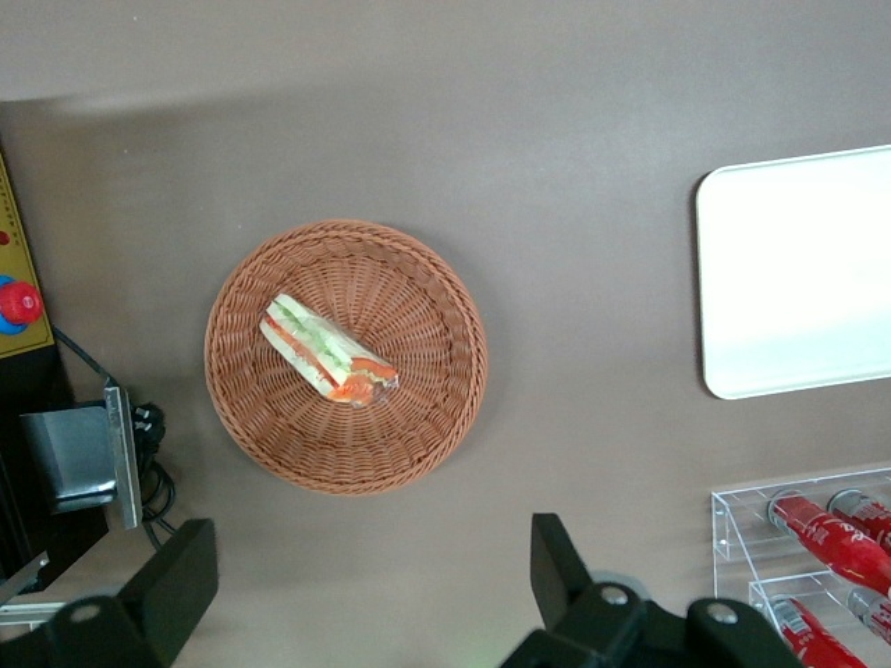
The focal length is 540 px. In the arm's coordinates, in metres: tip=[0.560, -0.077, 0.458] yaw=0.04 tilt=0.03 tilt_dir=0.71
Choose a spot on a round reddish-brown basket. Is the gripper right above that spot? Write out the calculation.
Round reddish-brown basket: at (364, 274)
Going straight down, the gripper lands at: (427, 329)
Offset right in the picture ≈ -0.068 m
Offset up in the picture ≈ 0.062 m
Picture right, in the arm's axes = (cos(yaw), sin(yaw)) = (cos(0.04), sin(0.04)) = (0.999, 0.040)
Picture up, in the arm's axes = (-sin(yaw), cos(yaw)) = (-0.040, 0.999)
Move = offset right · picture right + offset up · picture up = -0.068 · (0.999, 0.040) + 0.062 · (-0.040, 0.999) = (-0.070, 0.059) m
New position = tip + move = (0.560, -0.077) + (-0.070, 0.059) = (0.490, -0.018) m
Length of the move = √((-0.070)² + 0.059²) = 0.092 m
Lined up (within 0.02 m)? 0.092 ≥ 0.02, so no
